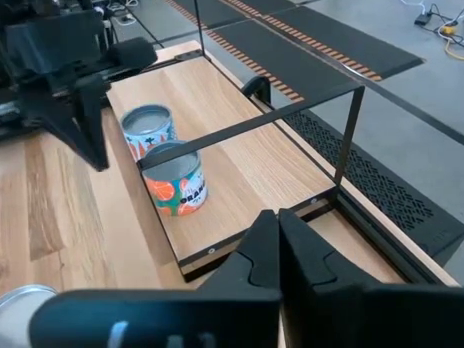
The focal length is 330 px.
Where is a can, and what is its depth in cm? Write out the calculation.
Position in the image: (146, 122)
Edge pixels: (126, 138), (171, 119)
Apparent size = sqrt((171 - 126)^2 + (138 - 119)^2) = 49 px
Physical size: about 5.8 cm
Distance = focal length * physical size / apparent size = 330 * 5.8 / 49 = 39.1 cm
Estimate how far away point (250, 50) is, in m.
2.71
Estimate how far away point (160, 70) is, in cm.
61.2
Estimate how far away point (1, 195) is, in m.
0.47
